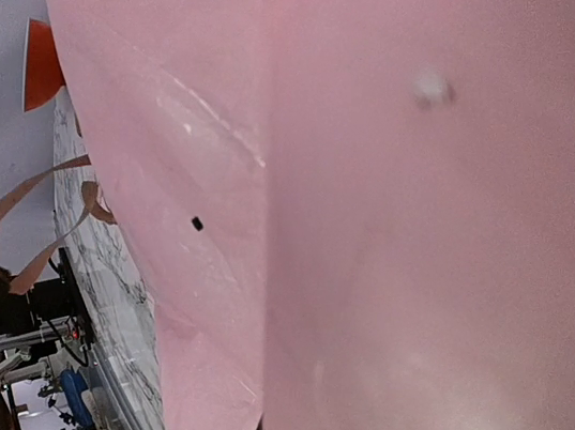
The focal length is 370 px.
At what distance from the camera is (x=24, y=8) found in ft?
1.456

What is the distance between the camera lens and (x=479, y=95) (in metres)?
0.053

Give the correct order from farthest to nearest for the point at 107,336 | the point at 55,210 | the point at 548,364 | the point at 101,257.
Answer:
the point at 55,210 > the point at 107,336 > the point at 101,257 > the point at 548,364

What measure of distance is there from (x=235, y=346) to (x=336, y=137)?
7.0cm

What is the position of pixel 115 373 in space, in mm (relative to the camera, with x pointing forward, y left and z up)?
(354, 192, -175)

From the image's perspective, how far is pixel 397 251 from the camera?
0.067 metres

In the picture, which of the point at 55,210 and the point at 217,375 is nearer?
the point at 217,375

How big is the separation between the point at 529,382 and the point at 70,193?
47.7 cm

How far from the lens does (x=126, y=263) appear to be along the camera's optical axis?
0.226 metres

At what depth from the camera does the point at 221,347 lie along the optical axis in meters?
0.113

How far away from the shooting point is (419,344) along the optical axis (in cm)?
6.5

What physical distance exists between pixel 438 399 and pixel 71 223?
0.488 m

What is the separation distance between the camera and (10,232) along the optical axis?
596 mm

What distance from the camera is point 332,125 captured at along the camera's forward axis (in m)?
0.076

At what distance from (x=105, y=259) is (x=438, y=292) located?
281 millimetres

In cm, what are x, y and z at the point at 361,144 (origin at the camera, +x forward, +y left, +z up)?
(7.1, -1.5, 1.4)

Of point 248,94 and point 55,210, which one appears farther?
point 55,210

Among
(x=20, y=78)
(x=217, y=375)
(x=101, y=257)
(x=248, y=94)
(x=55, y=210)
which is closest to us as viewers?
(x=248, y=94)

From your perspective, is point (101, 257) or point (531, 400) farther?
point (101, 257)

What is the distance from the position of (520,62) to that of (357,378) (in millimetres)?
70

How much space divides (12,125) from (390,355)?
0.708m

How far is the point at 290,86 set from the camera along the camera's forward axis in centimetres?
8.4

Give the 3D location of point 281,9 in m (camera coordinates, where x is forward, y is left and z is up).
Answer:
(0.082, 0.002, 0.051)
